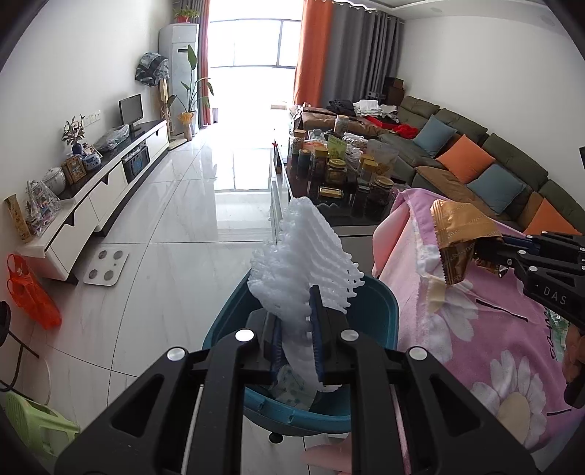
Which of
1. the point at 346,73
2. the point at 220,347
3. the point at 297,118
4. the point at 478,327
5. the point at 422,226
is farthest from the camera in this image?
the point at 346,73

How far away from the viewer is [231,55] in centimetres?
339.4

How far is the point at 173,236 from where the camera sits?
1239mm

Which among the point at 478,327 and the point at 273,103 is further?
the point at 273,103

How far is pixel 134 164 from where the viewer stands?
146.9cm

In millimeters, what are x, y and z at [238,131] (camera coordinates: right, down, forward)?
(-838, -1538, 2985)

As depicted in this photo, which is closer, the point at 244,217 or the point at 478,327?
the point at 478,327

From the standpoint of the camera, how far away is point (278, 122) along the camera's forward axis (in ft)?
11.18

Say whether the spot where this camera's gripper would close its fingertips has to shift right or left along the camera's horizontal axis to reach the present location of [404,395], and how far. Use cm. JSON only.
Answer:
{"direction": "right", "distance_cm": 3.5}

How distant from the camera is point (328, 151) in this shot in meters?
1.11

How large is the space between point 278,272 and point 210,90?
347.2 centimetres

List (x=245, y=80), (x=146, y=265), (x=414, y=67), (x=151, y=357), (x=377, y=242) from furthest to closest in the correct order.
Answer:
(x=245, y=80) > (x=414, y=67) > (x=146, y=265) > (x=151, y=357) > (x=377, y=242)

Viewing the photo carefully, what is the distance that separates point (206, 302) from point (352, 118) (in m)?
2.44

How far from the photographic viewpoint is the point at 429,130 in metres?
1.84

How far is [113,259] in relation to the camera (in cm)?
100.8

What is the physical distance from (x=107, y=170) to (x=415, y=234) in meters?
1.77

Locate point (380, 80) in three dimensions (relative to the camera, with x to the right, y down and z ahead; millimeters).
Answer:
(1409, -2562, 2848)

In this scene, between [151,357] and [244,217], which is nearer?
[151,357]

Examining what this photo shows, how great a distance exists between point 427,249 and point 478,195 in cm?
163.4

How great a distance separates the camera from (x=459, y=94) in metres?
1.69

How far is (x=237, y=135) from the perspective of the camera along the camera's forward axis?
281.4 cm

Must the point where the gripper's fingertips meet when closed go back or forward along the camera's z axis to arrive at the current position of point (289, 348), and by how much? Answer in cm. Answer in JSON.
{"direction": "back", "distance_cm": 3.0}

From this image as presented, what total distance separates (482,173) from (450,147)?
485mm

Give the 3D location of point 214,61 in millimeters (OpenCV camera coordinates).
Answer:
(-1659, -3594, 3385)

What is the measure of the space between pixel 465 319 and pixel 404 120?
9.484 feet

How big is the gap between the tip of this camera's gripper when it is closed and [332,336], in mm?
57

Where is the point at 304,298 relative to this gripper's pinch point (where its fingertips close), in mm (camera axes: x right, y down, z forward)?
(5, -6, -29)
